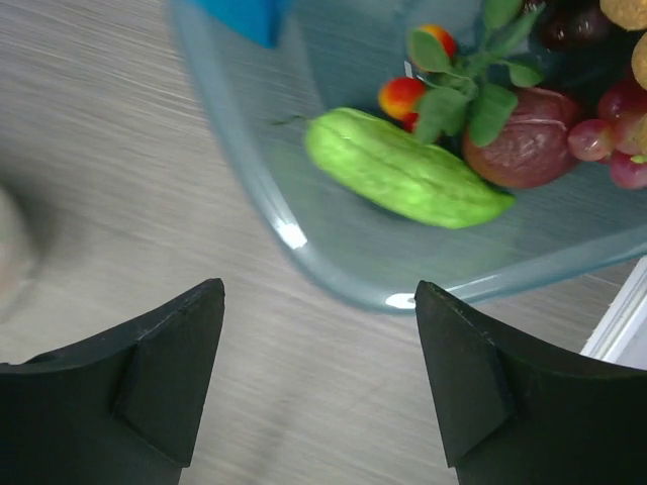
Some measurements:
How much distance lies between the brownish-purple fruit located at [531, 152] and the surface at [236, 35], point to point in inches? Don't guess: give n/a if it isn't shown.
7.9 inches.
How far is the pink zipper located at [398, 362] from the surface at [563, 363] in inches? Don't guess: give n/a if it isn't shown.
n/a
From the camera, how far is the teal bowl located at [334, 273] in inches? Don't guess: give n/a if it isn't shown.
11.9 inches.
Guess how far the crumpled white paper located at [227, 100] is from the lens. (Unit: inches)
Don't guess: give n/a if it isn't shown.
n/a
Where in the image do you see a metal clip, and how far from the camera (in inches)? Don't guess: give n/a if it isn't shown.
n/a
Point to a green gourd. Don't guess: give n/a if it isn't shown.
[404, 172]
